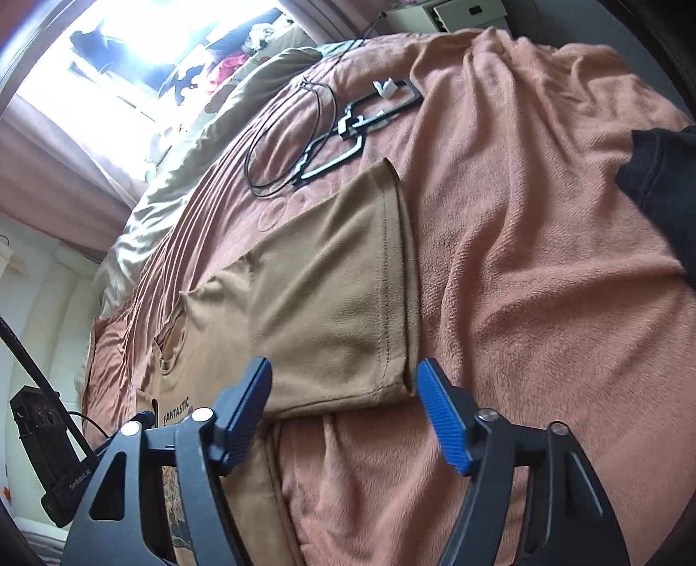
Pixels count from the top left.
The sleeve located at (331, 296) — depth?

The camera is separated from the sleeve located at (331, 296) by 0.217 m.

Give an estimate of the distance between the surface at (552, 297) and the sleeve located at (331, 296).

Between the surface at (552, 297) and the sleeve located at (331, 296), the distance is 0.155 m.

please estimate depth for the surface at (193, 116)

Seen from the camera, the surface at (193, 116) lies at a depth of 0.999 m.

